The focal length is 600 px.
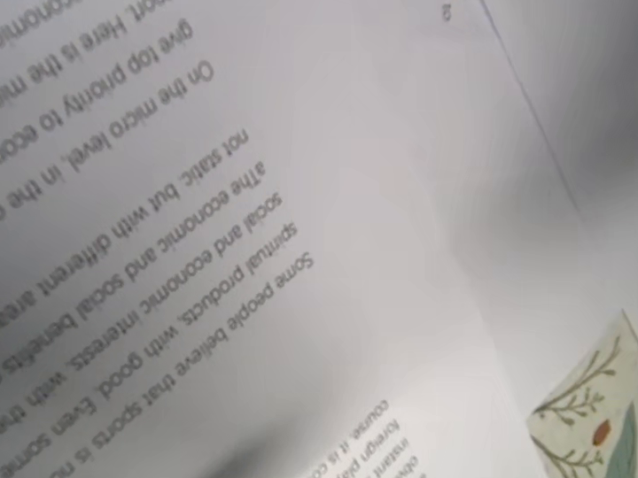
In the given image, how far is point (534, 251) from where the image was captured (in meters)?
0.162

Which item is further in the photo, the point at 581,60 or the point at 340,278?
the point at 581,60

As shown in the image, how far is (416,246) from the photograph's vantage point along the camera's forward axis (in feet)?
0.458

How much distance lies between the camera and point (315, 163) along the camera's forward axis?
124mm

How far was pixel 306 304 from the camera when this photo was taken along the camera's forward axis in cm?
12.2

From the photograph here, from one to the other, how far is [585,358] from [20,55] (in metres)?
0.157

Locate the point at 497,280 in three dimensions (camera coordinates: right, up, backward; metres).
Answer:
(0.043, -0.011, -0.155)

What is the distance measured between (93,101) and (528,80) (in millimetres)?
107

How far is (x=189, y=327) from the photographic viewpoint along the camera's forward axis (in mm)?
108

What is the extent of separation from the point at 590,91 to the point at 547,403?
7.7cm

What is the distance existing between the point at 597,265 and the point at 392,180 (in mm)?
76

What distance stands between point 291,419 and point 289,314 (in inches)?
0.80

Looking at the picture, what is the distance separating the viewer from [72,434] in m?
0.095

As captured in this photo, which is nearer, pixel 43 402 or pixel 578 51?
pixel 43 402

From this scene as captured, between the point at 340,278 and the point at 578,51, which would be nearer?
the point at 340,278

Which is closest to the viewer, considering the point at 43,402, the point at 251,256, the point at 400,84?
the point at 43,402

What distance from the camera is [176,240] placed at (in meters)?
0.107

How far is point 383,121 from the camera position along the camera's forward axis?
0.134 meters

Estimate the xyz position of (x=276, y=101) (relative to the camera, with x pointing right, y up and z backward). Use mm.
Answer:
(-9, 24, -119)

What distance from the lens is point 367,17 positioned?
13.1 cm

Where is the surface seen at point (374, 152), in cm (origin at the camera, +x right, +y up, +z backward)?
(1.1, 1.6, -13.3)

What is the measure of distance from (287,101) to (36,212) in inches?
2.04

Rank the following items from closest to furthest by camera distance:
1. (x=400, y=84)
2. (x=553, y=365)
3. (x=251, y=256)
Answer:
(x=251, y=256)
(x=400, y=84)
(x=553, y=365)
